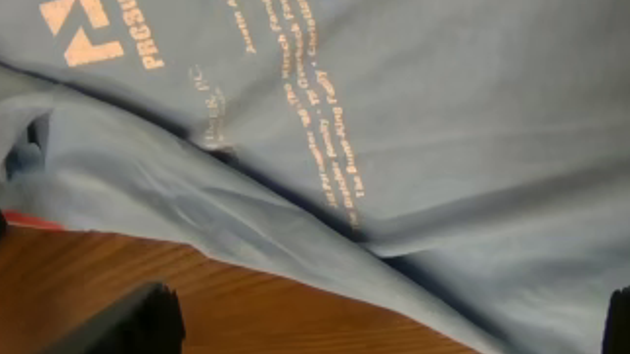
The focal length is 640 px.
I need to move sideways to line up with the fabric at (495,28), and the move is 0.041 meters to the right.
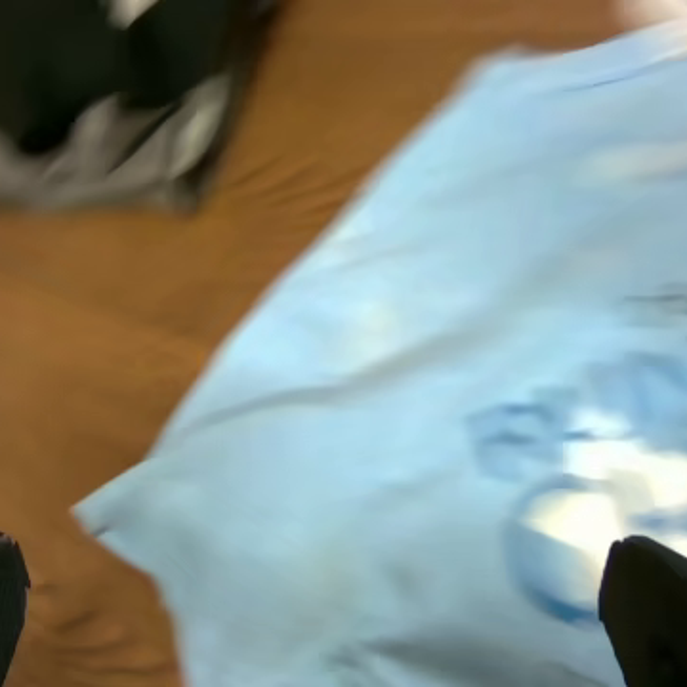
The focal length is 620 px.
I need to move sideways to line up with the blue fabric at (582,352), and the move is 0.117 meters to the right.
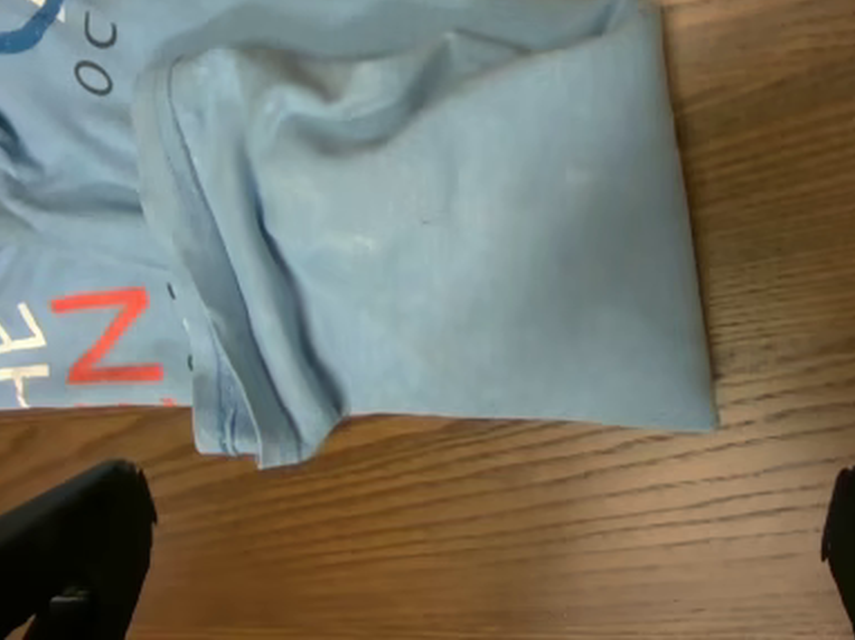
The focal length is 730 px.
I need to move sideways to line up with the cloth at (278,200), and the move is 0.072 meters to the left.
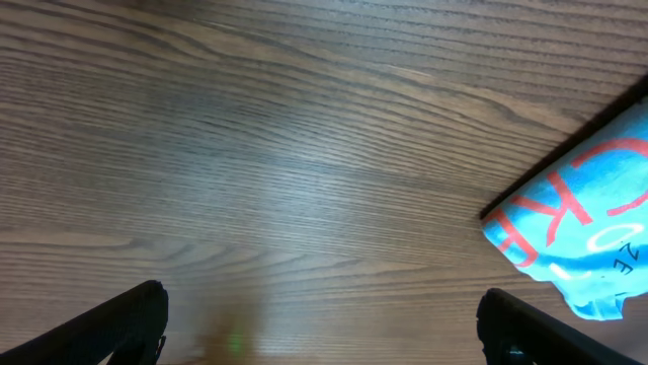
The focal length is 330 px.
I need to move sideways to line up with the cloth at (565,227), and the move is 0.188 meters to the right.
